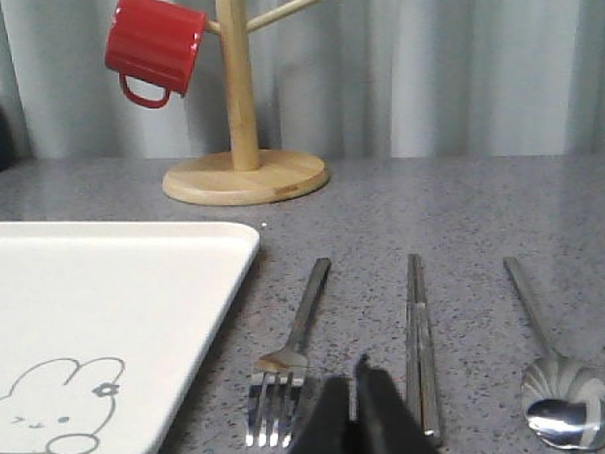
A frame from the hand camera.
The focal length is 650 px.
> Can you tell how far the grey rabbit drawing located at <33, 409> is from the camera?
The depth is 29.2 centimetres.
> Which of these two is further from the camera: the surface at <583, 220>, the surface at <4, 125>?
The farther one is the surface at <4, 125>.
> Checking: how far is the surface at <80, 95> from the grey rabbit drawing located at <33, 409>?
Just about 48.3 centimetres.
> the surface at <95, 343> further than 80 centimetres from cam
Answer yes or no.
No.
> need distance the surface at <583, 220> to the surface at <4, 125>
Just about 57.5 centimetres.
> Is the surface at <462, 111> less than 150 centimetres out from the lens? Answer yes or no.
Yes.
